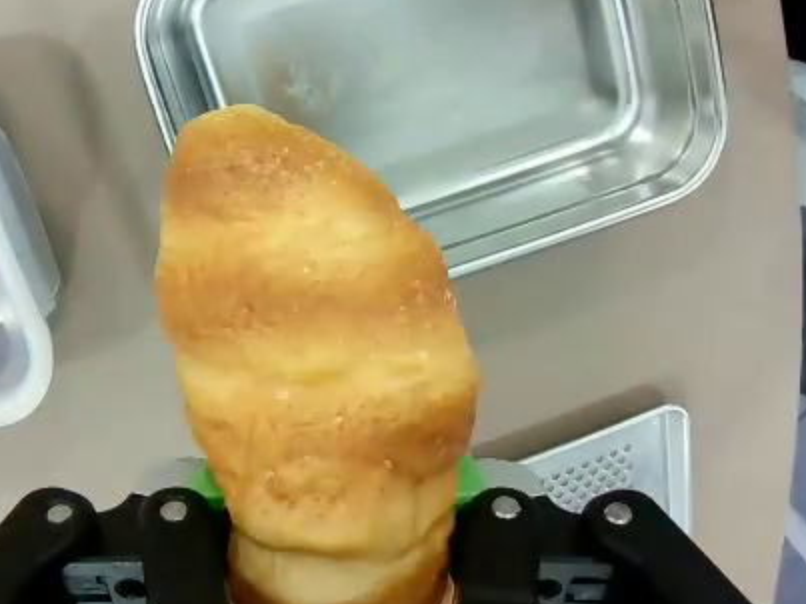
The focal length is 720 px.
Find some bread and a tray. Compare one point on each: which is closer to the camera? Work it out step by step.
Bread: at (317, 361), depth ≈ 9.6 cm
Tray: at (617, 451), depth ≈ 33.8 cm
Compare the depths: 9.6 < 33.8
Closer: bread
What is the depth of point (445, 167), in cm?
27.9
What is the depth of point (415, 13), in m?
0.262
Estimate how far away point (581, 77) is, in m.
0.273
